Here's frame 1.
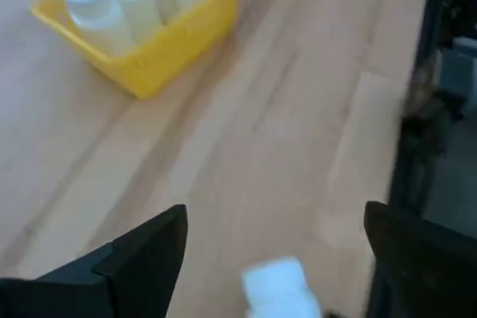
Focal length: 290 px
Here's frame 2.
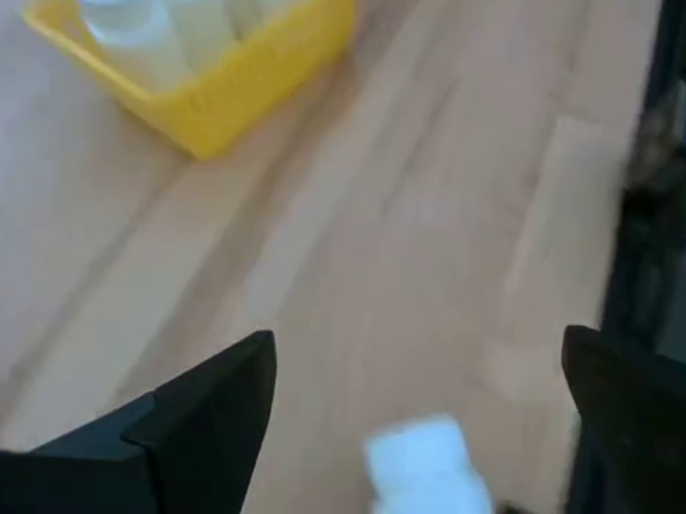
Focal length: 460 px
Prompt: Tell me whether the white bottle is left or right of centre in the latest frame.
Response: Left

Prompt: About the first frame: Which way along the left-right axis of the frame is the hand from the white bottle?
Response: Right

